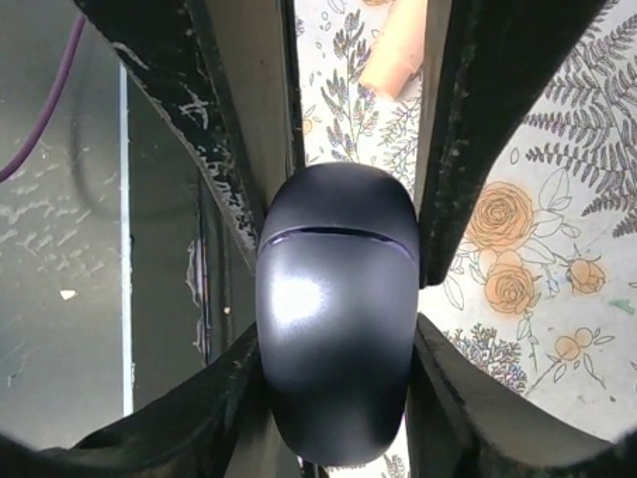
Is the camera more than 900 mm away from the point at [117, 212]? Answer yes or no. no
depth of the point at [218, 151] roughly 93 mm
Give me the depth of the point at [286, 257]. roughly 98 mm
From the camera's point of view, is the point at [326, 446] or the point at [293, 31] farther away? the point at [293, 31]
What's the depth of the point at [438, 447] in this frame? roughly 93 mm
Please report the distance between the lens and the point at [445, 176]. roughly 93 mm
